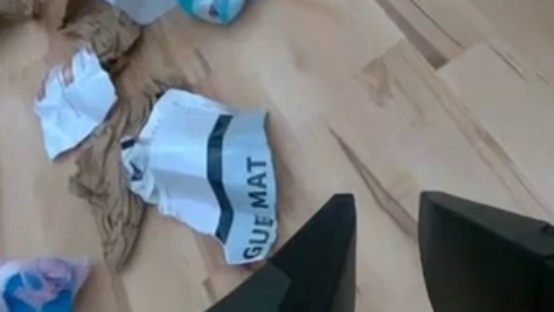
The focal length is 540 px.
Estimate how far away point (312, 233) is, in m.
0.086
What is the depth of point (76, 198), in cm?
35.2
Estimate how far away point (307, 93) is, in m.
0.334
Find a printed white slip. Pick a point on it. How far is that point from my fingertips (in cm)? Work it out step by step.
Where the fingertips would meet: pixel (386, 212), depth ≈ 10.9 cm
Printed white slip: pixel (198, 165), depth ≈ 29.9 cm
Ahead = object depth - fingertip depth = 29.9 - 10.9 = 19.0 cm
Right of the fingertips ≈ -8.7 cm
Down from the fingertips ≈ 0.6 cm
Straight-line distance = √(ahead² + right² + down²) = √(19.0² + (-8.7)² + 0.6²) = 20.9 cm
